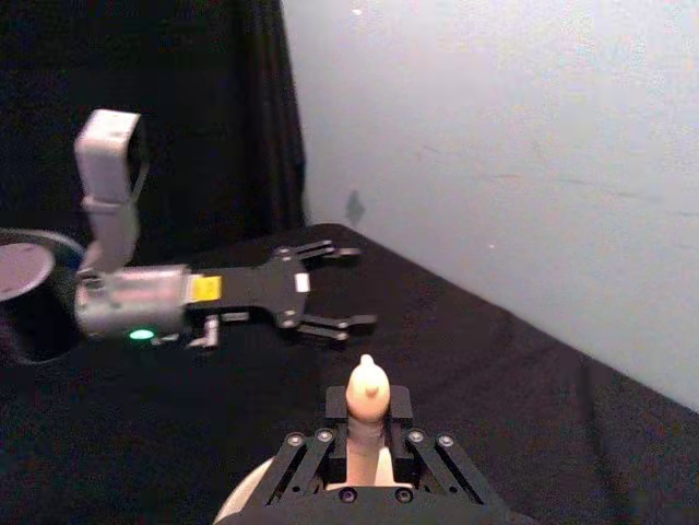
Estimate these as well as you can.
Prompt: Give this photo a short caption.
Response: Two robot grippers over black cloth

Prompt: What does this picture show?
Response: A black gripper in the foreground holds a pale, rounded-tip object, while another robot arm with an open gripper reaches in from the left over a black cloth beside a light grey wall.

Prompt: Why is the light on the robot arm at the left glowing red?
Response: The light on that arm is actually glowing green, not red.

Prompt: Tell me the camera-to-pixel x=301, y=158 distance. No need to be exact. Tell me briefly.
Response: Maybe 95 cm.

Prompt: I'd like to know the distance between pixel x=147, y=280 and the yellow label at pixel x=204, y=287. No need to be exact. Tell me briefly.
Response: Around 4 cm.

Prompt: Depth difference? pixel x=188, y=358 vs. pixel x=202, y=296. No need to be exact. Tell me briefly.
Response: The gap is 15 cm.

